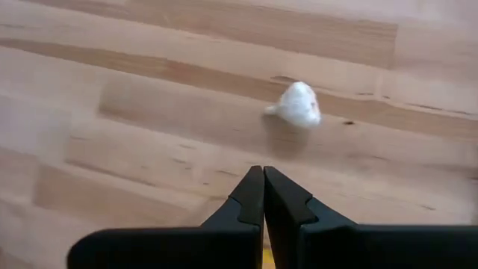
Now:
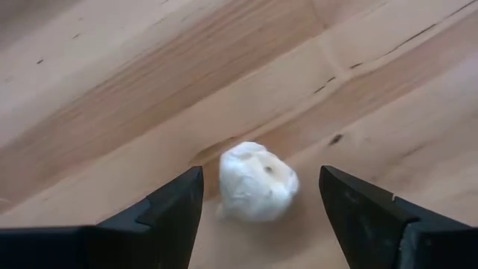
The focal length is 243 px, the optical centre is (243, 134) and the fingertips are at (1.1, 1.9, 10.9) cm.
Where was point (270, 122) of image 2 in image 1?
[323, 89]
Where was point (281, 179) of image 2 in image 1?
[315, 112]
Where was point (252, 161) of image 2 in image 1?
[308, 95]
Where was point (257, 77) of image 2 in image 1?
[335, 63]
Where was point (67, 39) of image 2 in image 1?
out of view
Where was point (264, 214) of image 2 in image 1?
[297, 117]
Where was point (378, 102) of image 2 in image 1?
[383, 122]
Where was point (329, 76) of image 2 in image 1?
[370, 92]
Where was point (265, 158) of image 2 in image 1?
[311, 99]
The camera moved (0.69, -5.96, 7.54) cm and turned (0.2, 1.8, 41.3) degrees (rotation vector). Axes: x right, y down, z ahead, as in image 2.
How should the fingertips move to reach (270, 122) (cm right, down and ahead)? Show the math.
Match in image 1: (323, 89)
Lens distortion: small
Without the rotation = (323, 89) rotated by (-0.2, -1.8, -41.3) degrees = (266, 51)
Parallax in y = 51 - 122 = -71 px
Pixels from centre = 51 - 134 = -83 px
Depth = (focal length * move down - pixels from centre * move ahead) / parallax = (243 * (-5.96) - (-83) * 7.54) / (-71) = (-1448.28 - (-625.82)) / (-71) = -822.46 / (-71) = 11.6 cm
Right of the camera = (x - centre x) * depth / focal length = (270 - 243) * 11.6 / 243 = 1.3 cm
Down from the camera = (y - centre y) * depth / focal length = (122 - 134) * 11.6 / 243 = -0.6 cm
Offset = (right, down, depth) - fingertips = (1.3, -0.6, 11.6) - (1.1, 1.9, 10.9) = (0.2, -2.5, 0.7) cm
Would closing now pinch that exact spot? no
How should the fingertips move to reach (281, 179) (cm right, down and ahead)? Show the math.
Match in image 1: (315, 112)
Lens distortion: small
Without the rotation = (315, 112) rotated by (-0.2, -1.8, -41.3) degrees = (276, 74)
Parallax in y = 74 - 179 = -105 px
Pixels from centre = 74 - 134 = -60 px
Depth = (focal length * move down - pixels from centre * move ahead) / parallax = (243 * (-5.96) - (-60) * 7.54) / (-105) = (-1448.28 - (-452.4)) / (-105) = -995.88 / (-105) = 9.5 cm
Right of the camera = (x - centre x) * depth / focal length = (281 - 243) * 9.5 / 243 = 1.5 cm
Down from the camera = (y - centre y) * depth / focal length = (179 - 134) * 9.5 / 243 = 1.8 cm
Offset = (right, down, depth) - fingertips = (1.5, 1.8, 9.5) - (1.1, 1.9, 10.9) = (0.4, -0.1, -1.4) cm
Would closing now pinch that exact spot? yes
